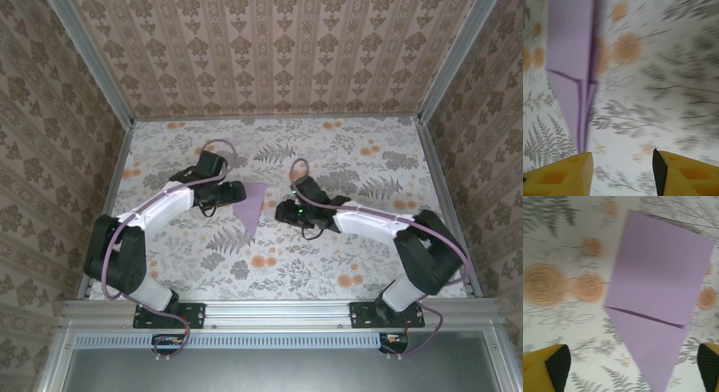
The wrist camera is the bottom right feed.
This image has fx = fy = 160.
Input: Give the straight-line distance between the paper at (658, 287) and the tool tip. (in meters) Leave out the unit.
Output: 0.104
